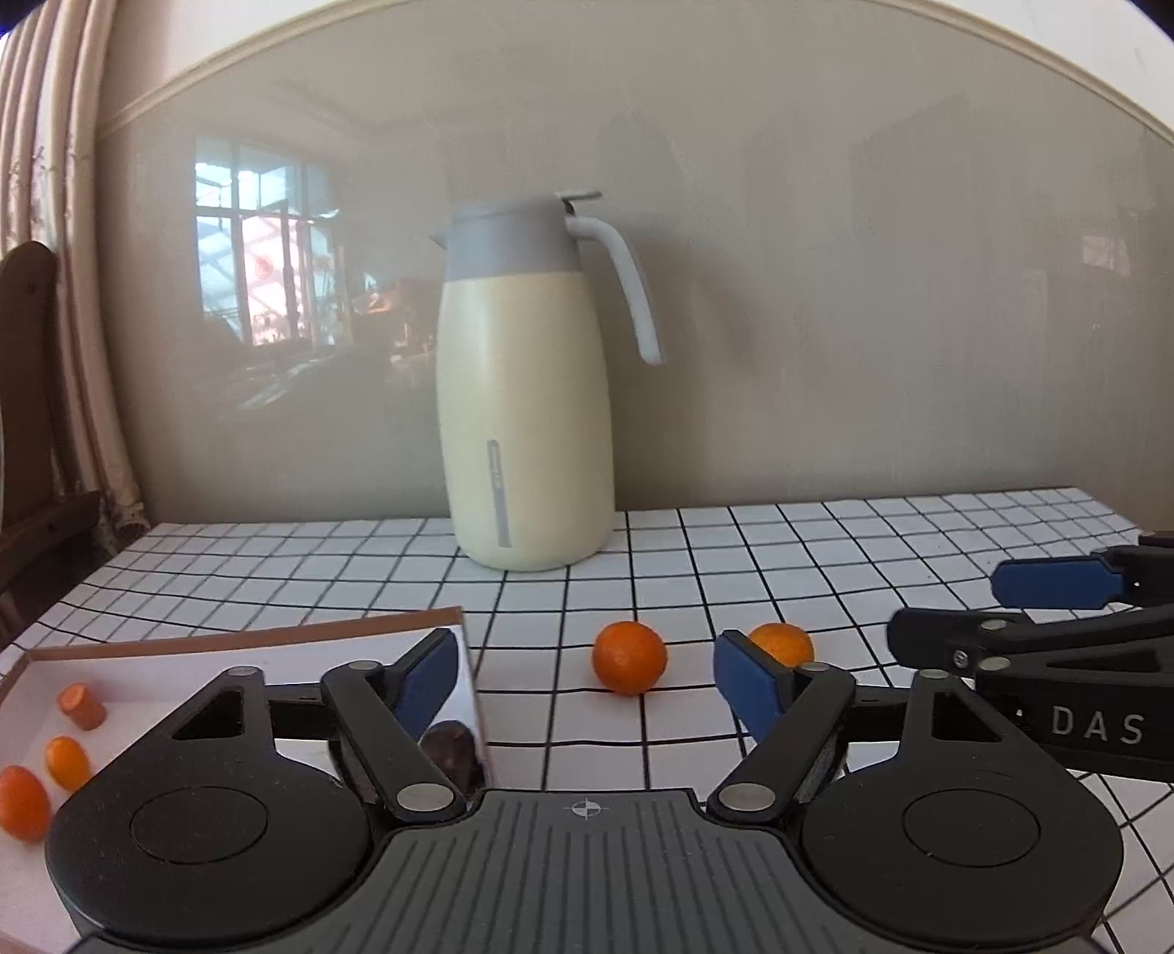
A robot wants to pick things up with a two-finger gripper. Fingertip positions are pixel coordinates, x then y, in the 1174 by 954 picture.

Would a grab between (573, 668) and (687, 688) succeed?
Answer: Yes

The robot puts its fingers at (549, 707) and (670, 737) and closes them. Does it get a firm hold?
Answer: No

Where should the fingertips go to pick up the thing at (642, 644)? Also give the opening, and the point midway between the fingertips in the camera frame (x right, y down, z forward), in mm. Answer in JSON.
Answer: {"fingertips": [[555, 664], [708, 684]], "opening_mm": 86, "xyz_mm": [24, 91, 289]}

